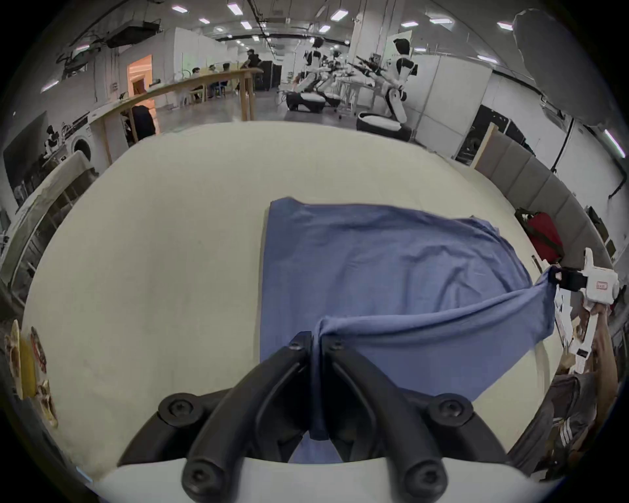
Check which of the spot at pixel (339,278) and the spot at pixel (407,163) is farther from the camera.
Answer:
spot at pixel (407,163)
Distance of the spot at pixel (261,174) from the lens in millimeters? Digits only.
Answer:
360
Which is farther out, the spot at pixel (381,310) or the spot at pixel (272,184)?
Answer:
spot at pixel (272,184)
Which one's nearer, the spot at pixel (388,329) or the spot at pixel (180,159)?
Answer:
spot at pixel (388,329)
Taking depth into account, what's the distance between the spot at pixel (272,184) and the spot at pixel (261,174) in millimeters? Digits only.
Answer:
52
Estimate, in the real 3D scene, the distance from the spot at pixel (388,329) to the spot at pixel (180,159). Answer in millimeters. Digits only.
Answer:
608
